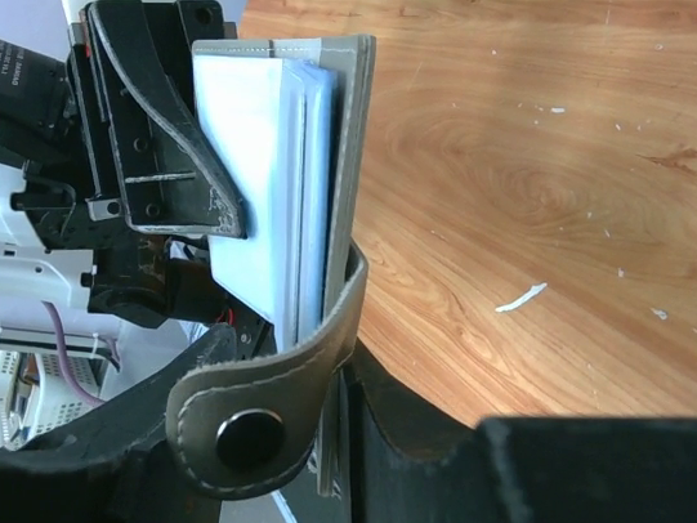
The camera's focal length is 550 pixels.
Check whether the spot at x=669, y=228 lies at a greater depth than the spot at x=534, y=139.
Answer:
no
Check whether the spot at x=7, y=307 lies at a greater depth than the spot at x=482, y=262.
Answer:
yes
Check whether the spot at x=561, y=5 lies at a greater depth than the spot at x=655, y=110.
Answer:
yes
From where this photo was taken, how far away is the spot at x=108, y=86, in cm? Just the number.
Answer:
23.4
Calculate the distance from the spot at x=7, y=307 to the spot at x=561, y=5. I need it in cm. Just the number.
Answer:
77.2
